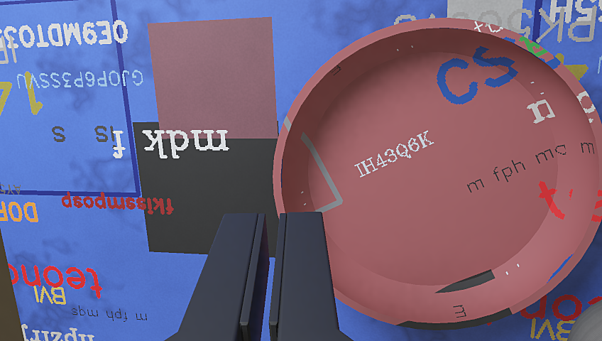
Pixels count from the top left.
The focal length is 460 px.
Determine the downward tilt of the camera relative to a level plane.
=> Roughly 72°
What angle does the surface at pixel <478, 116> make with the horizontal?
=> Roughly 0°
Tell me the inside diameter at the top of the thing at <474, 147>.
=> Roughly 9 centimetres
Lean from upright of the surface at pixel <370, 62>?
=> Roughly 45°
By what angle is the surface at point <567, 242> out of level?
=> Roughly 72°
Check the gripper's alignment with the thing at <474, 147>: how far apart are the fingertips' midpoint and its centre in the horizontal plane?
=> Roughly 4 centimetres
